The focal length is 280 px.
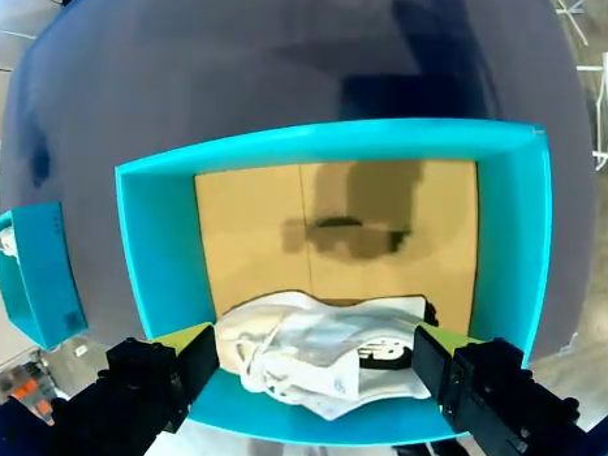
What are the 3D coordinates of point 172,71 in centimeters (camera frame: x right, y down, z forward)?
(-20.3, -23.6, 33.4)

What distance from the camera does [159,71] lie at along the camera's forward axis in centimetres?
33.9

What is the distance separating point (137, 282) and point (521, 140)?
364mm

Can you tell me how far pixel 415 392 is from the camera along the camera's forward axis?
23.3cm

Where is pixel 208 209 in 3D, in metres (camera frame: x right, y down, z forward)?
(-0.126, -0.025, 0.349)

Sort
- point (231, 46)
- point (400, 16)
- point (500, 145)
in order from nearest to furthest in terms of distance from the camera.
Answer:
point (500, 145) < point (400, 16) < point (231, 46)

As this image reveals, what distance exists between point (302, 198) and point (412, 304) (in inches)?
7.14

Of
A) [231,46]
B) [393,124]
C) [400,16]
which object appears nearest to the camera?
[393,124]

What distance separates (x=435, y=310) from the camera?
0.310 metres

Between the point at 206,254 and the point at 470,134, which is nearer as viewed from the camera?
the point at 470,134

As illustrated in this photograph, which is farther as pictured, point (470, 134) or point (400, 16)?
point (400, 16)

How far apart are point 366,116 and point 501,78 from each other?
0.198 metres

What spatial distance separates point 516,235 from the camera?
197mm

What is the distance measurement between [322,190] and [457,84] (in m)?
0.218

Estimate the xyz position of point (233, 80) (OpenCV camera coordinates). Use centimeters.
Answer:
(-9.5, -19.5, 31.9)

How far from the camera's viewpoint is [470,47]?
0.818 ft

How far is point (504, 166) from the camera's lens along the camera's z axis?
208 millimetres

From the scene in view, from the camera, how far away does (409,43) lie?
0.877 ft

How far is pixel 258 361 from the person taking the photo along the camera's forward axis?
260 millimetres

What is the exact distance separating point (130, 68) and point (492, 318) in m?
0.646

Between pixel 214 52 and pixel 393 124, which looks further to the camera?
pixel 214 52

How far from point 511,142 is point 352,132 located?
0.449 ft

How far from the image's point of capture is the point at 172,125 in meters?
0.348
